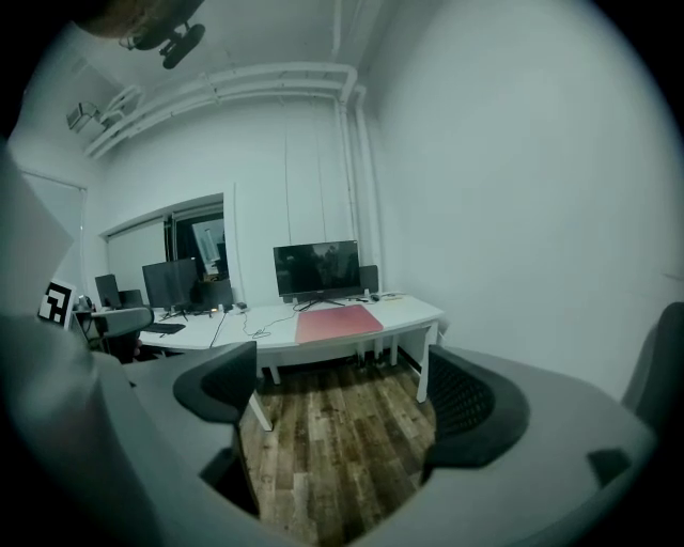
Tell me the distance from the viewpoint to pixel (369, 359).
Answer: Maybe 157.7 cm.
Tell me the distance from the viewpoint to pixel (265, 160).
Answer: Maybe 125.0 cm.
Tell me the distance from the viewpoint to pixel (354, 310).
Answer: Maybe 106.3 cm.
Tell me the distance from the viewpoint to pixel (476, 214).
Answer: Maybe 69.0 cm.
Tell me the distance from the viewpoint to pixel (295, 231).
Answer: Maybe 136.2 cm.
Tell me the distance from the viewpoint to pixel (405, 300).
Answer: Maybe 115.1 cm.
